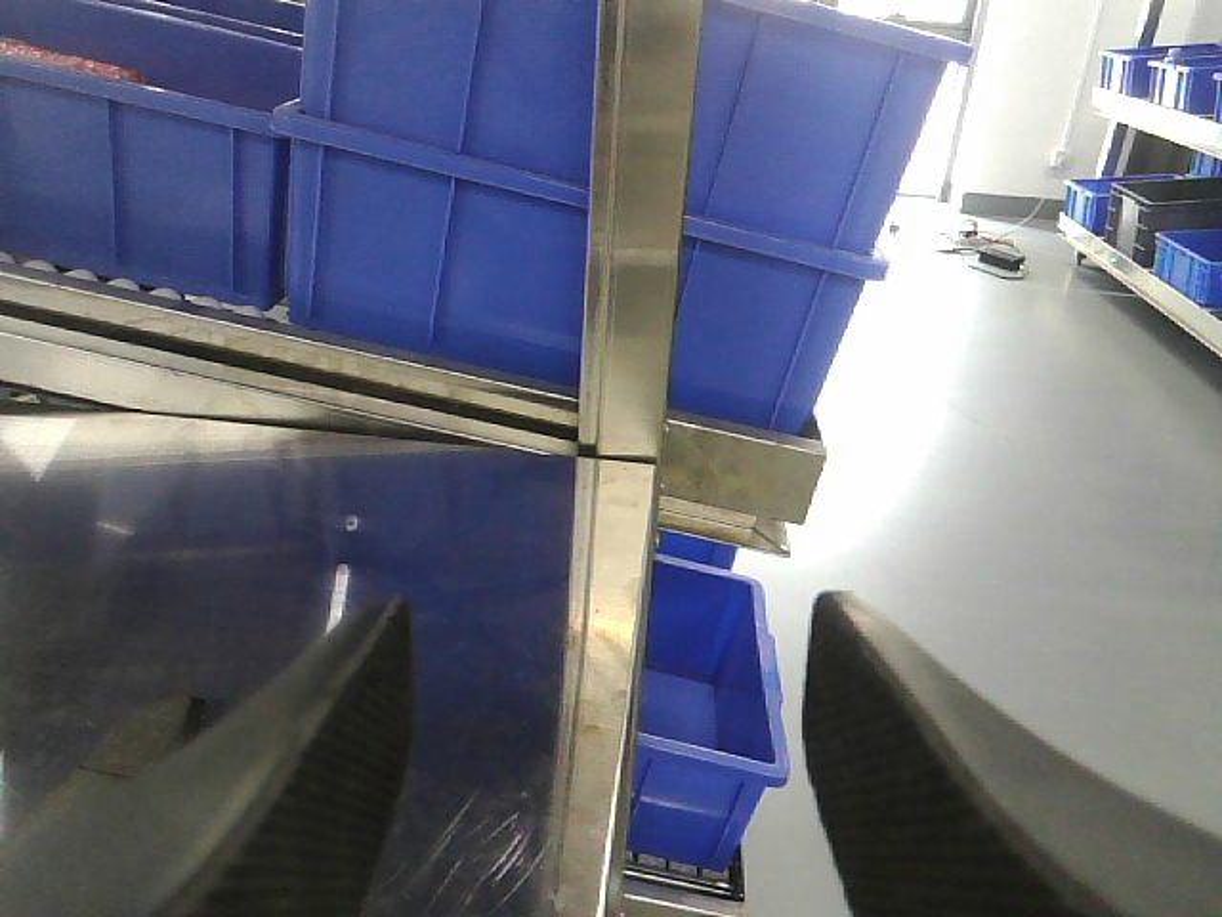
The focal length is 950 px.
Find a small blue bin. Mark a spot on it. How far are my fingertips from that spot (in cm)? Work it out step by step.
Where the fingertips would meet: at (610, 665), depth: about 12.0 cm
Small blue bin: at (736, 763), depth: about 104.5 cm
Ahead = object depth - fingertip depth = 104.5 - 12.0 = 92.5 cm
Right of the fingertips: about 13.8 cm
Down from the fingertips: about 33.7 cm
Total distance = sqrt(ahead^2 + right^2 + down^2) = sqrt(92.5^2 + 13.8^2 + 33.7^2) = 99.4 cm
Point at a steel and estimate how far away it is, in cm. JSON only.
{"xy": [646, 37], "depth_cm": 59.0}
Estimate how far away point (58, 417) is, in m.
0.707
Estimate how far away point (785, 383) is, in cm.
78.5
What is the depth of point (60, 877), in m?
0.062
